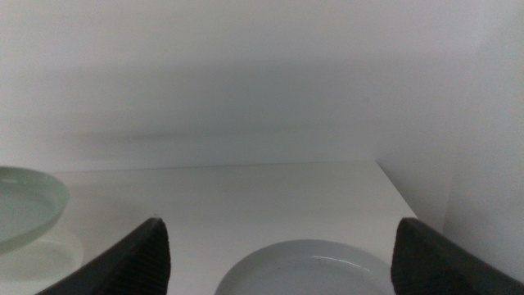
In the plane at right angles to the fingers, the tool must move to align with the grey bowl at pixel (307, 270) by 1.7 in to the right and 7.2 in down.
The fingertips would come level with the grey bowl at pixel (307, 270) after a forward move of 8.8 in.
